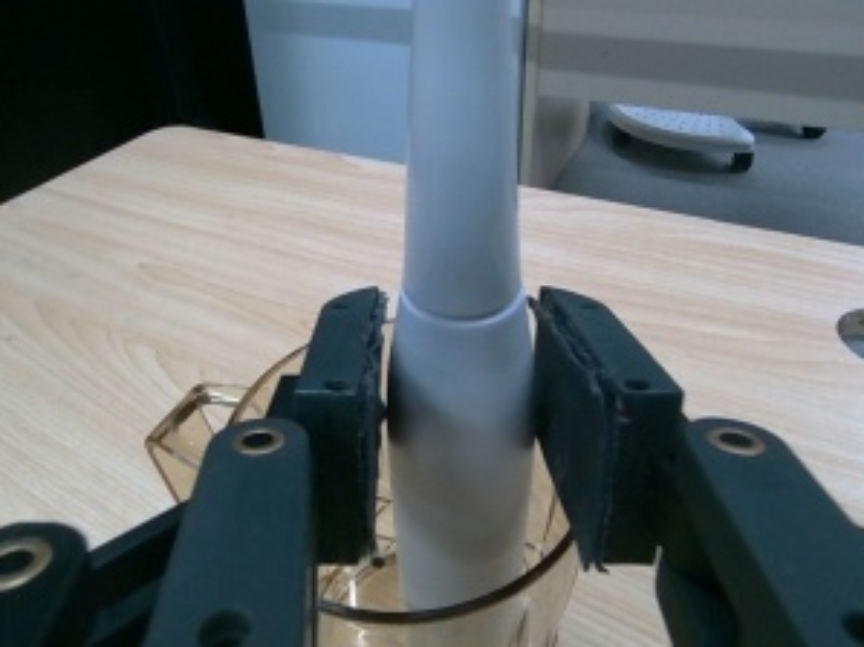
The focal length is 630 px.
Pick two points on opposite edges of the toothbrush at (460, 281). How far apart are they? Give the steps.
Real span: about 1.6 cm
Endpoints: (403, 281), (521, 281)
Span in the image = 521 - 403 = 118 px
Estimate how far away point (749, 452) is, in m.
0.067
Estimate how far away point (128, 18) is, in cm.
129.2
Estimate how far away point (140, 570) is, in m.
0.064
